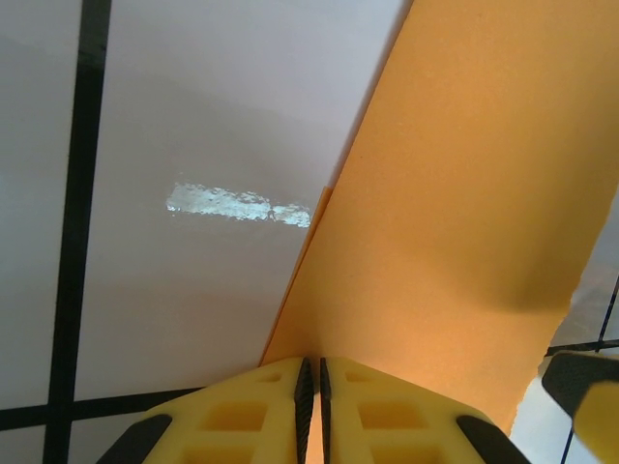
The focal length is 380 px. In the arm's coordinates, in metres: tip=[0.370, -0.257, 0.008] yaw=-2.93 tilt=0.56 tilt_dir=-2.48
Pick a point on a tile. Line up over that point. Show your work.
Tile: pixel (37, 29)
Spot straight below the gripper: (313, 373)
Offset right in the image ≈ -0.047 m
Offset up in the image ≈ 0.071 m
Image right, in the arm's axes = (cos(yaw), sin(yaw)) = (cos(-2.93), sin(-2.93)) = (-0.978, -0.210)
Image up, in the arm's axes = (-sin(yaw), cos(yaw)) = (0.210, -0.978)
Move = offset right × image right + offset up × image up = -0.047 × (-0.978, -0.210) + 0.071 × (0.210, -0.978) = (0.061, -0.060) m
Target = tip + move = (0.370, -0.257) + (0.061, -0.060) = (0.431, -0.317) m
Length of the move = √(0.061² + (-0.060)²) = 0.086 m
Lined up before the move (within 0.02 m)? 0.086 ≥ 0.02, so no
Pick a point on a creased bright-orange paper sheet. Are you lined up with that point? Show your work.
Creased bright-orange paper sheet: pixel (458, 229)
Spot straight below the gripper: (313, 373)
Offset right in the image ≈ 0.046 m
Offset up in the image ≈ 0.032 m
Image right, in the arm's axes = (cos(yaw), sin(yaw)) = (cos(-2.93), sin(-2.93)) = (-0.978, -0.210)
Image up, in the arm's axes = (-sin(yaw), cos(yaw)) = (0.210, -0.978)
Move = offset right × image right + offset up × image up = 0.046 × (-0.978, -0.210) + 0.032 × (0.210, -0.978) = (-0.038, -0.041) m
Target = tip + move = (0.370, -0.257) + (-0.038, -0.041) = (0.332, -0.298) m
Length of the move = √((-0.038)² + (-0.041)²) = 0.056 m
Lined up (within 0.02 m)? 0.056 ≥ 0.02, so no
